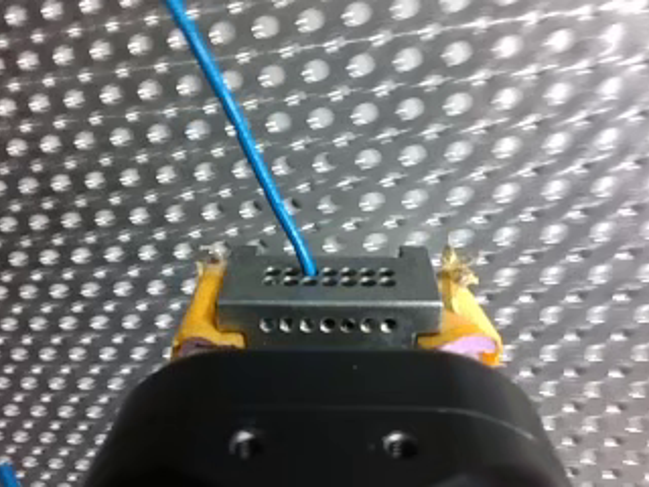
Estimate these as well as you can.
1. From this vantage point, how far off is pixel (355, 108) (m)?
Approximately 0.27 m.
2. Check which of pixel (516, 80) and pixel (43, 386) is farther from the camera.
Pixel (43, 386).
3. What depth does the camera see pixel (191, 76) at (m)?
Approximately 0.28 m.
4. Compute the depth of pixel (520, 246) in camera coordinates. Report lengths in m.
Approximately 0.28 m.
